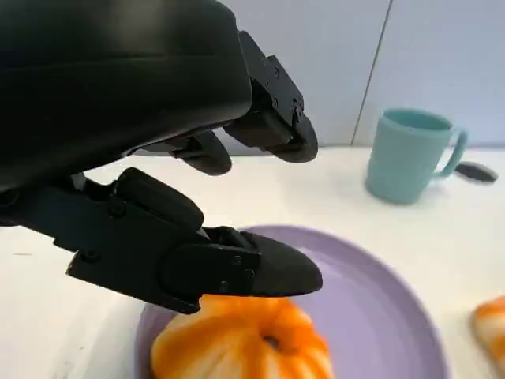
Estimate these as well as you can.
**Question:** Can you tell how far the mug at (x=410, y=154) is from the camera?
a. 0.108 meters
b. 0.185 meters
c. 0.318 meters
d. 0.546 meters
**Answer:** c

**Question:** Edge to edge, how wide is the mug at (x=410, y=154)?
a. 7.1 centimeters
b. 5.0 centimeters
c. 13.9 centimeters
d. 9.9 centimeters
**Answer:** d

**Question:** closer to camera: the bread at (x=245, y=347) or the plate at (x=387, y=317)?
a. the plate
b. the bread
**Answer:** b

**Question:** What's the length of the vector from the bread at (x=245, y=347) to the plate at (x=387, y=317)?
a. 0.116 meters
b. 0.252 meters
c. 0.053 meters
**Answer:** a

